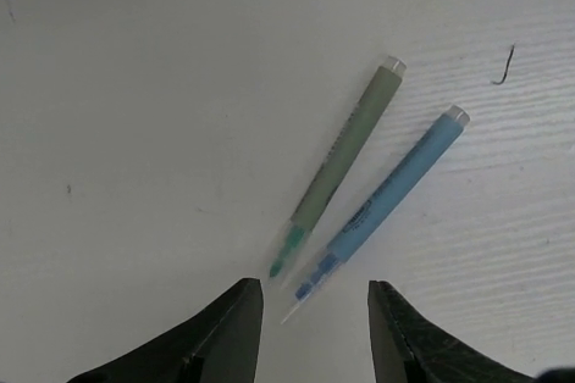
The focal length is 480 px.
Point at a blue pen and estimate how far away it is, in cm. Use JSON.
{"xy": [446, 129], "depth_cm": 19.8}
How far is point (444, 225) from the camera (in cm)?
20.4
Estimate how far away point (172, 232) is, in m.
0.216
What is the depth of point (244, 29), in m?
0.206
